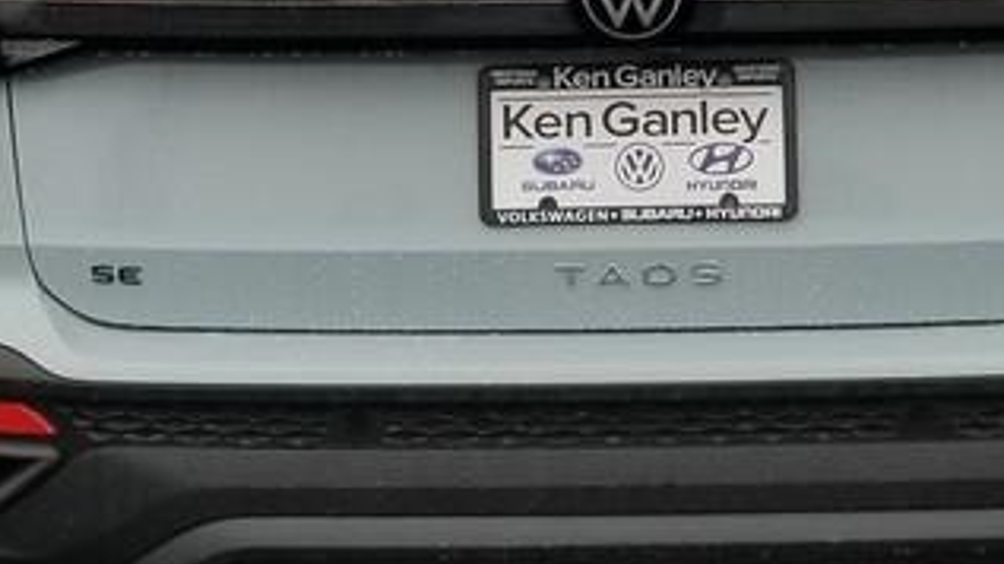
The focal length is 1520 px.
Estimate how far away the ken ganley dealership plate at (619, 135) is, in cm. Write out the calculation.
Opposite edges: (479, 147), (794, 140)
Actual size ≈ 31.1 cm
Apparent size = √((794 - 479)² + (147 - 140)²) = 315 px
Distance from the camera = focal length × actual size / apparent size = 1520 × 31.1 / 315 = 150.1 cm
